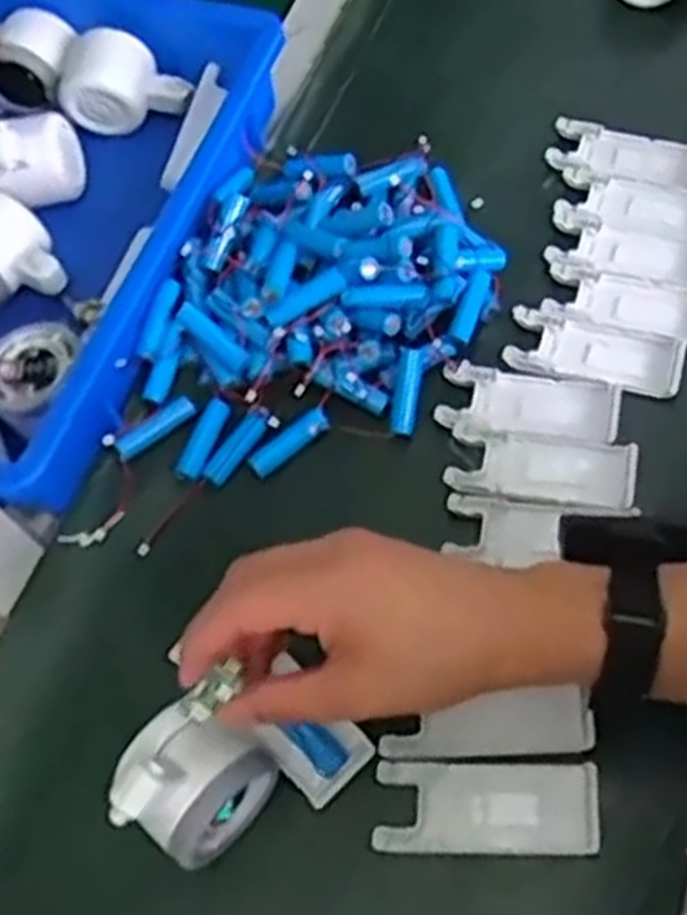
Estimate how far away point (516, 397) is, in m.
0.61
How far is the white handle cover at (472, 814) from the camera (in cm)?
48.6
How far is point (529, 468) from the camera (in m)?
0.59
